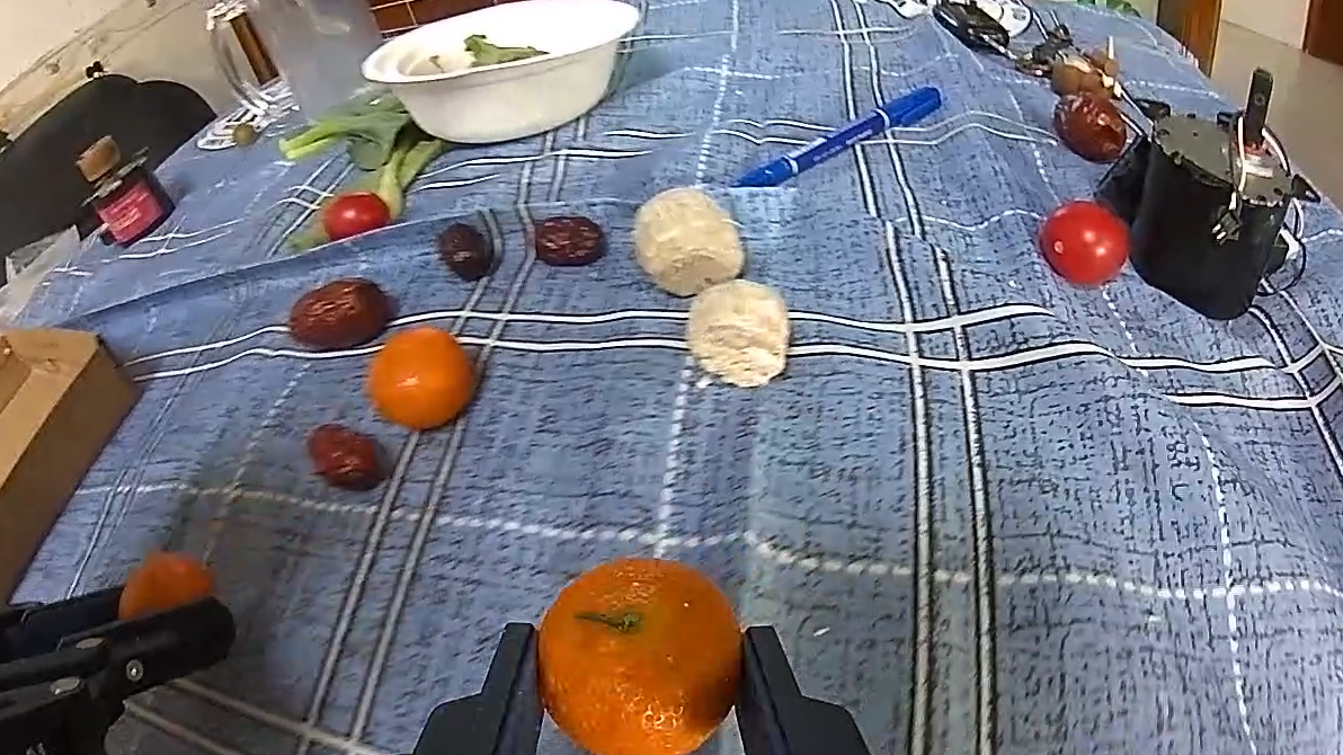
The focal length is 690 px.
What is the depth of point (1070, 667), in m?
0.129
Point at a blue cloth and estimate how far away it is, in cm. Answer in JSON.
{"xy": [1128, 552], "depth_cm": 14.0}
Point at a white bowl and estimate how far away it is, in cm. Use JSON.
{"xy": [515, 99], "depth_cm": 30.4}
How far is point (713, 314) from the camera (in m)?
0.191
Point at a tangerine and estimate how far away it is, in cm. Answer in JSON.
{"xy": [165, 583], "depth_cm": 15.9}
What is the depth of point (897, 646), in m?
0.144
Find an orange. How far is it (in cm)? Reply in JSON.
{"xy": [640, 644], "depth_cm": 10.3}
